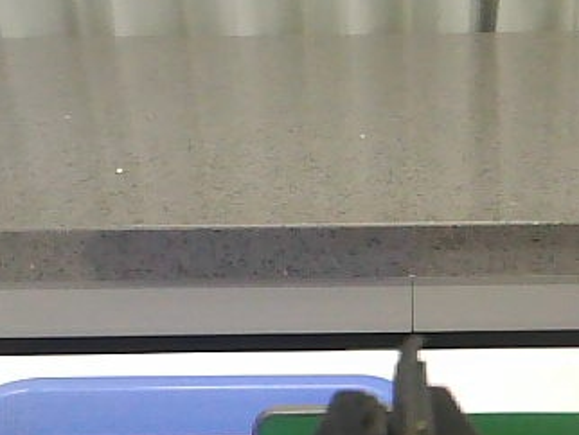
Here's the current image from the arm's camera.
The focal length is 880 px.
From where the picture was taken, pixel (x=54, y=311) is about 63 centimetres away.
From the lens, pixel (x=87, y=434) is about 54 centimetres away.
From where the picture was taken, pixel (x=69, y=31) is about 124 centimetres away.
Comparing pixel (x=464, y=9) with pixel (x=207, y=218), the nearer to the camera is pixel (x=207, y=218).
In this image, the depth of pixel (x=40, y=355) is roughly 64 centimetres.
